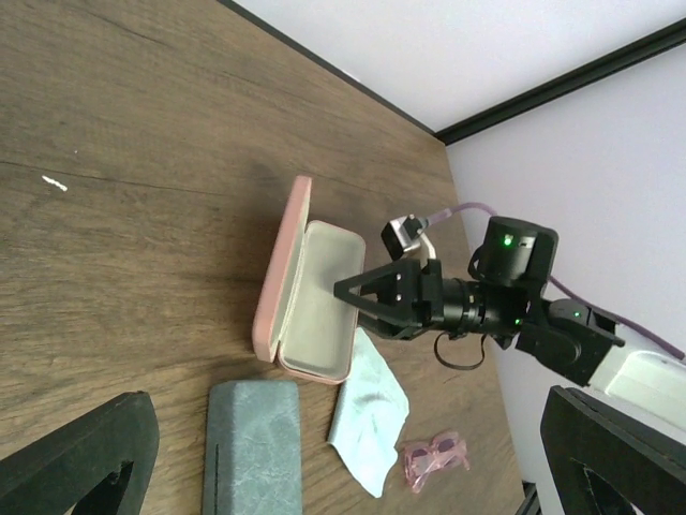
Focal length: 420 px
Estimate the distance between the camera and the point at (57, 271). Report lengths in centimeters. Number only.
25.6
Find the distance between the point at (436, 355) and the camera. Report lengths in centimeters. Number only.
61.9
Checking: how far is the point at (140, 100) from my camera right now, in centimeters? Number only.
33.3
